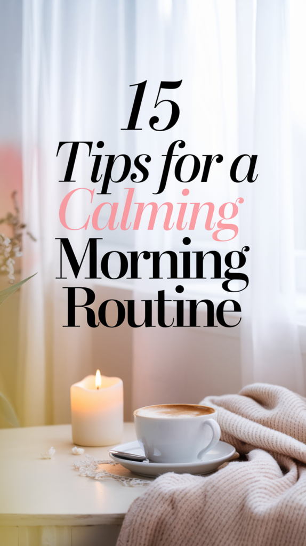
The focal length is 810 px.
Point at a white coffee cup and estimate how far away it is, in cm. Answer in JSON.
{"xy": [177, 431], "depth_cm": 99.9}
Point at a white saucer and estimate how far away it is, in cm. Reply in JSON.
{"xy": [176, 467], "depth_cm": 98.9}
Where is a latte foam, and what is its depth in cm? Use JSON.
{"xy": [174, 410], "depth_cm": 107.2}
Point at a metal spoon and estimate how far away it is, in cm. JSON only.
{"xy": [128, 456], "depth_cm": 103.4}
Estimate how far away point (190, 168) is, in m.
1.437
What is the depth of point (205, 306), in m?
1.418
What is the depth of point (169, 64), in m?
1.444
